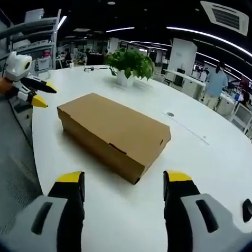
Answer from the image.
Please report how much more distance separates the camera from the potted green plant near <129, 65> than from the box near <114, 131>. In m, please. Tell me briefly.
Approximately 0.425 m.

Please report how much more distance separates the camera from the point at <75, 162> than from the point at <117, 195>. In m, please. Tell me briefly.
Approximately 0.048 m.

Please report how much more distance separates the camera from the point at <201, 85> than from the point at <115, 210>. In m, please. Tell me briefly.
Approximately 2.212 m.

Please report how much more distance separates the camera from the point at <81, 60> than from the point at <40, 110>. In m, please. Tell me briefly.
Approximately 4.683 m.

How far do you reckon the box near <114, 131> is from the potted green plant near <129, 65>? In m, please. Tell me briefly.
0.597 m

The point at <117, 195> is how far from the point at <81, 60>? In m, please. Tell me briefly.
Close to 6.693 m.

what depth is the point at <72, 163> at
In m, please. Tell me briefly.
The camera is 0.253 m from the point at <72, 163>.

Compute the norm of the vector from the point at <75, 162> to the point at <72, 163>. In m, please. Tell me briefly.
It comes to 0.011 m.

